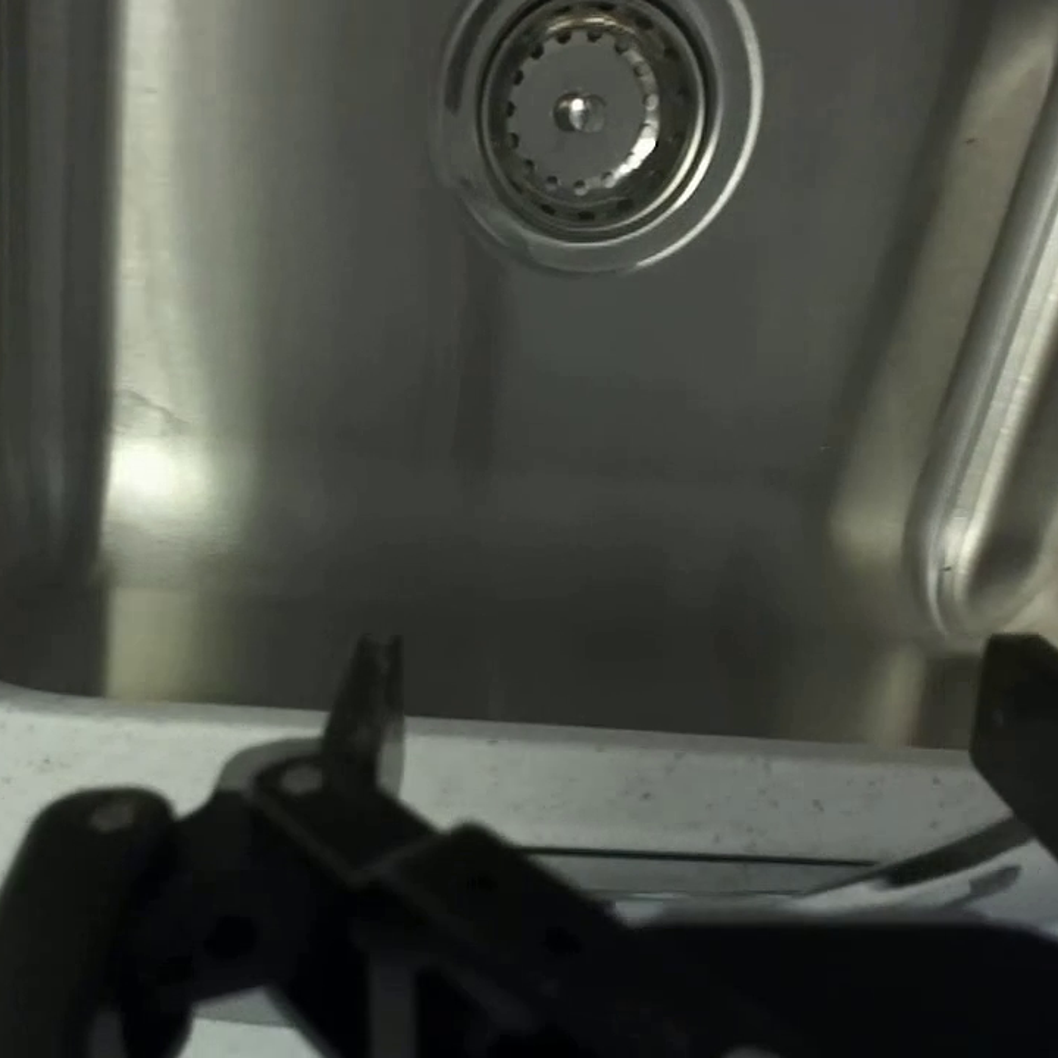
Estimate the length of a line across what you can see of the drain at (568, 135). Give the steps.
Real size ≈ 11.5 cm
Endpoints: (438, 135), (753, 135)
Size in pixels = 753 - 438 = 315 px
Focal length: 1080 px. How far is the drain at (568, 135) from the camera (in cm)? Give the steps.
Distance = focal length · real size / size in pixels = 1080 · 11.5 / 315 = 39.4 cm
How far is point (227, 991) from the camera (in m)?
0.117
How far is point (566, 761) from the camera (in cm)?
30.0
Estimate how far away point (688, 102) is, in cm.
39.2
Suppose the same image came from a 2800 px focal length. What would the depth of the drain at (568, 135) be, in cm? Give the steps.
Distance = focal length · real size / size in pixels = 2800 · 11.5 / 315 = 102.2 cm
